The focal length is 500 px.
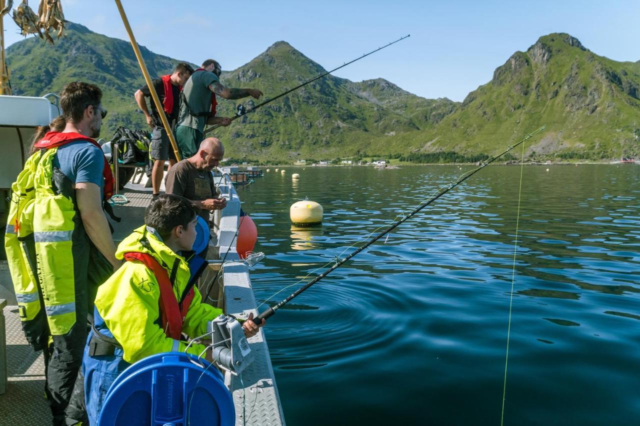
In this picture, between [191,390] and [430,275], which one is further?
[430,275]

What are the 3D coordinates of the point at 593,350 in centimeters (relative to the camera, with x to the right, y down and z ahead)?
(377, 190, 691)

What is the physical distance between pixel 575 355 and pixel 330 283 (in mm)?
5175

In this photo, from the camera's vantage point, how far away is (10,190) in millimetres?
6730

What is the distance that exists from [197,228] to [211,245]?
3.53 metres

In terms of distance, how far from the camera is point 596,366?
20.9ft

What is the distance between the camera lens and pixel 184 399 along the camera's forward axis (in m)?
2.53

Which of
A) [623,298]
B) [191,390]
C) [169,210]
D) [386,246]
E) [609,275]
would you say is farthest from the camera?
[386,246]

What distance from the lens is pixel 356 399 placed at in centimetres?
546

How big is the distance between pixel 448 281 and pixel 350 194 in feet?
94.2

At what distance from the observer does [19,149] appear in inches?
272

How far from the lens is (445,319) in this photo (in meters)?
8.26

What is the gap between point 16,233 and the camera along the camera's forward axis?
151 inches

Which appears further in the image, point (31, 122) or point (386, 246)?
point (386, 246)

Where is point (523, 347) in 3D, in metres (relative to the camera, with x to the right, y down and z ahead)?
(2.85, 1.89, 7.03)

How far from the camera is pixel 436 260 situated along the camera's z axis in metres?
13.2

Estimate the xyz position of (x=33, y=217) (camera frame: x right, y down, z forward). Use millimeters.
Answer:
(-2055, 36, 3600)

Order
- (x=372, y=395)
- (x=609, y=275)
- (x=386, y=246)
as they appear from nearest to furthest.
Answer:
(x=372, y=395) → (x=609, y=275) → (x=386, y=246)

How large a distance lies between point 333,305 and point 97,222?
589cm

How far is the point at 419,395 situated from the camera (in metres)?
5.57

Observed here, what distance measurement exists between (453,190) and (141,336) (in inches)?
1538

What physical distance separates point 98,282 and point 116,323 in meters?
1.26

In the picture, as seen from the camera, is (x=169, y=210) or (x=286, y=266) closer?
(x=169, y=210)
